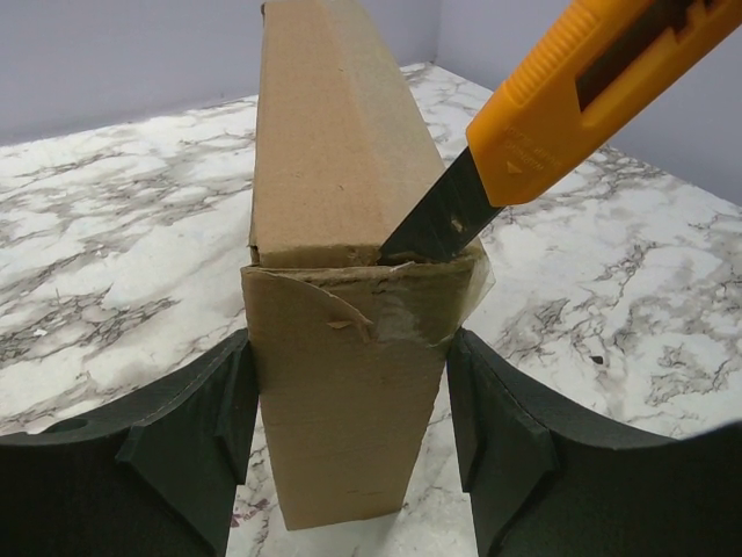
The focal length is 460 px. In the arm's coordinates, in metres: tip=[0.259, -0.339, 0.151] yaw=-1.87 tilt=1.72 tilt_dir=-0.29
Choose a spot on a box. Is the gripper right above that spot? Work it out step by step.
Box: at (351, 333)
Spot straight below the gripper: (354, 341)
Gap right in the picture ≈ -0.001 m
Gap up in the picture ≈ -0.011 m
Picture right, in the arm's axes = (cos(yaw), sin(yaw)) = (cos(-1.87), sin(-1.87)) = (-0.295, -0.956)
Picture up, in the arm's axes = (-sin(yaw), cos(yaw)) = (0.956, -0.295)
Move = gap right × picture right + gap up × picture up = -0.001 × (-0.295, -0.956) + (-0.011) × (0.956, -0.295) = (-0.010, 0.004) m
Goal = tip + move = (0.259, -0.339) + (-0.010, 0.004) = (0.249, -0.335) m
Length of the move = √((-0.010)² + 0.004²) = 0.011 m
Lined up (within 0.02 m)? 0.011 < 0.02, so yes
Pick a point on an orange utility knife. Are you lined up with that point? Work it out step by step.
Orange utility knife: at (611, 55)
Spot straight below the gripper: (354, 341)
Gap right in the picture ≈ 0.041 m
Gap up in the picture ≈ -0.017 m, ignoring height (the point only appears above the landing spot because of the viewpoint)
Picture right, in the arm's axes = (cos(yaw), sin(yaw)) = (cos(-1.87), sin(-1.87)) = (-0.295, -0.956)
Picture up, in the arm's axes = (-sin(yaw), cos(yaw)) = (0.956, -0.295)
Move = gap right × picture right + gap up × picture up = 0.041 × (-0.295, -0.956) + (-0.017) × (0.956, -0.295) = (-0.028, -0.034) m
Goal = tip + move = (0.259, -0.339) + (-0.028, -0.034) = (0.231, -0.373) m
Length of the move = √((-0.028)² + (-0.034)²) = 0.044 m
Lined up (within 0.02 m)? 0.044 ≥ 0.02, so no
